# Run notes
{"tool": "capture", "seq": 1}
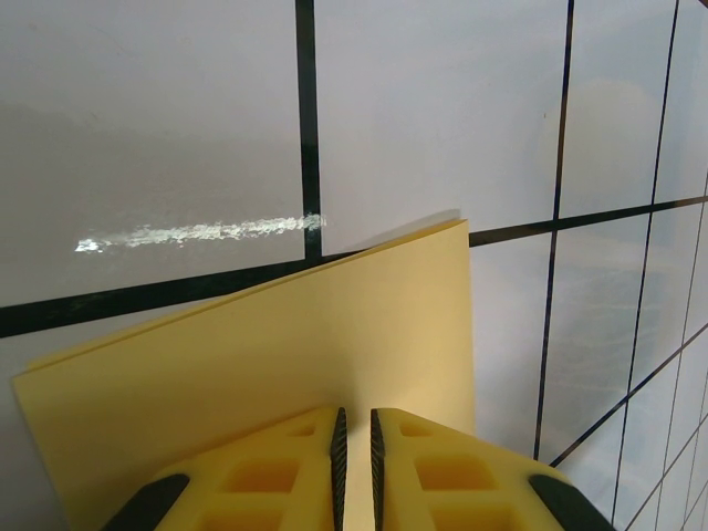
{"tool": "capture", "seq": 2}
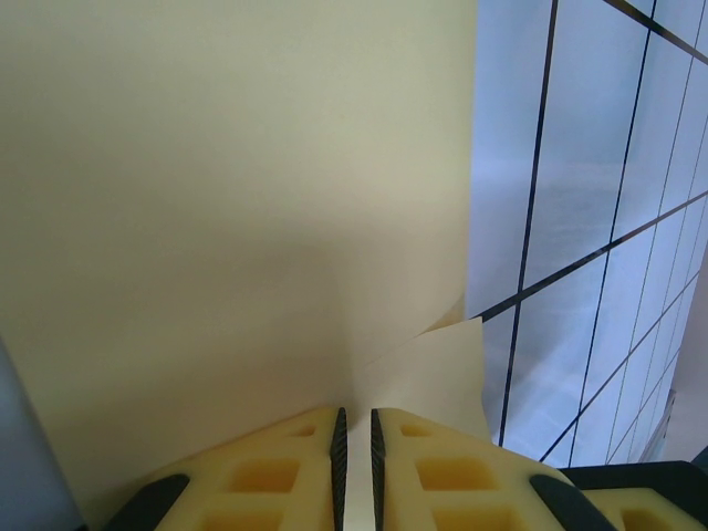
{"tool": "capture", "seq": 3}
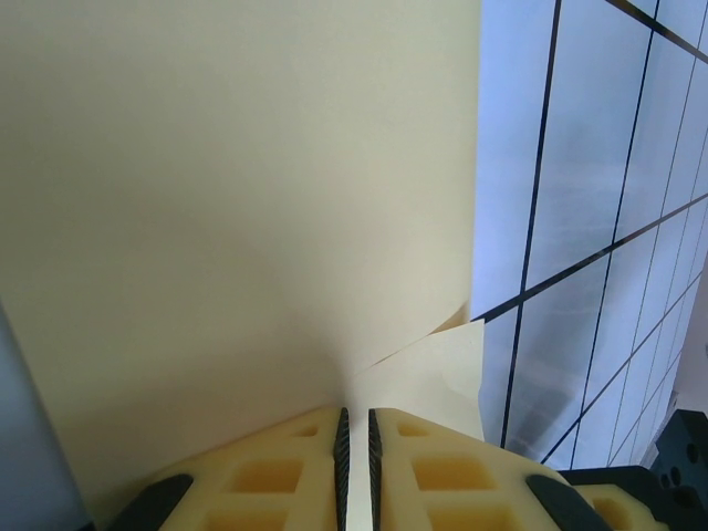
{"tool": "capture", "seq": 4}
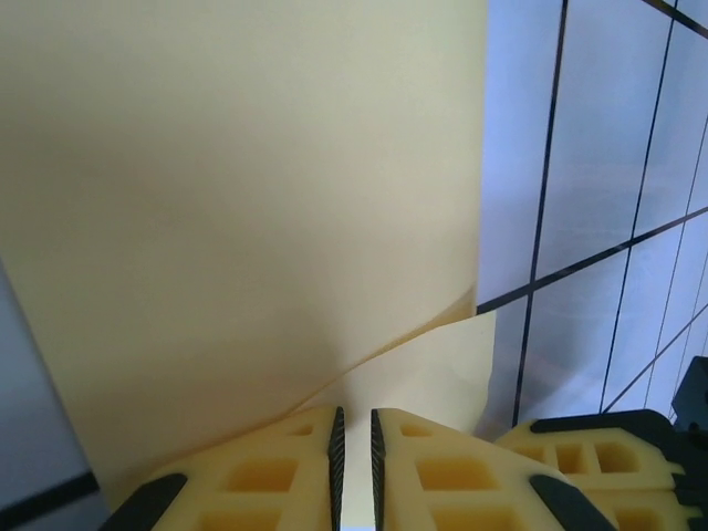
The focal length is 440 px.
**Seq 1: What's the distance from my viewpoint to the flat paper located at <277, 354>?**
I'd say 3.2 inches.

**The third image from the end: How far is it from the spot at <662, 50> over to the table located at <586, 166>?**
~3.7 inches

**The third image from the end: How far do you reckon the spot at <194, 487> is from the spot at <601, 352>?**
They're about 10.1 inches apart.

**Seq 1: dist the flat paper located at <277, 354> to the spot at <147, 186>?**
That's roughly 1.5 inches.

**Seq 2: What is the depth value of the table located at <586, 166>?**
Looks like 6.8 inches.

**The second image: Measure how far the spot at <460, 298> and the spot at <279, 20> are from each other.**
3.3 inches

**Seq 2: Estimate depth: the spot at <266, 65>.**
Somewhere near 2.6 inches.

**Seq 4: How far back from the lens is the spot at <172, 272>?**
2.6 inches, roughly.

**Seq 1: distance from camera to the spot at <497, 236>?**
It's roughly 4.9 inches from the lens.

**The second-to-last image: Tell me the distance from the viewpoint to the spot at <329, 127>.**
3.0 inches.

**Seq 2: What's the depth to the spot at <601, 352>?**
It's roughly 10.0 inches from the lens.

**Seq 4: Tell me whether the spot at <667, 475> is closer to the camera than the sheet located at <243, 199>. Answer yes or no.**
No.

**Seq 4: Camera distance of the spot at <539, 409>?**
It's 7.1 inches away.

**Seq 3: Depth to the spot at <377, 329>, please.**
Approximately 3.9 inches.

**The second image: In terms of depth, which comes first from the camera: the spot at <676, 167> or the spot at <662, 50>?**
the spot at <662, 50>

